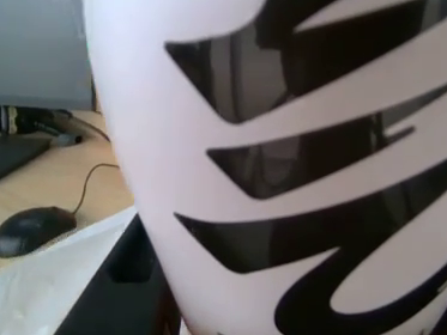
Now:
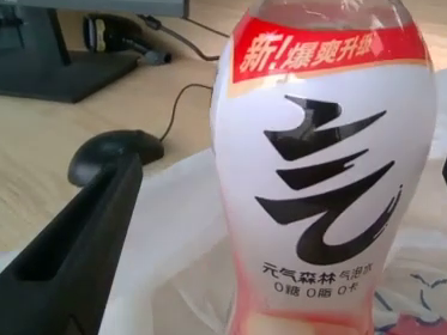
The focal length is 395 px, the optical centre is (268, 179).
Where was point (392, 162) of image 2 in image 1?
moved
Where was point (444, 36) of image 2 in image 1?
hidden
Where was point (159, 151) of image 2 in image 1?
[73, 223]
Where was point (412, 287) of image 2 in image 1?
hidden
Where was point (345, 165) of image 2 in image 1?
moved
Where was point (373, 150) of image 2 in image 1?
moved
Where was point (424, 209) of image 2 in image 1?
hidden
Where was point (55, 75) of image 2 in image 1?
out of view
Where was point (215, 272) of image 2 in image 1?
hidden
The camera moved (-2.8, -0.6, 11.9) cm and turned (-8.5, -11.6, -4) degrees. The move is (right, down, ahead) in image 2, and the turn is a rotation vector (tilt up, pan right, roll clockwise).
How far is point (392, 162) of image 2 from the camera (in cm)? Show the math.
Match in image 1: it moved, so can't triangulate
Estimated depth ≈ 8.9 cm
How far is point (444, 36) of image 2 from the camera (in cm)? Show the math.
Match in image 1: hidden, so can't triangulate
Estimated depth ≈ 43.3 cm
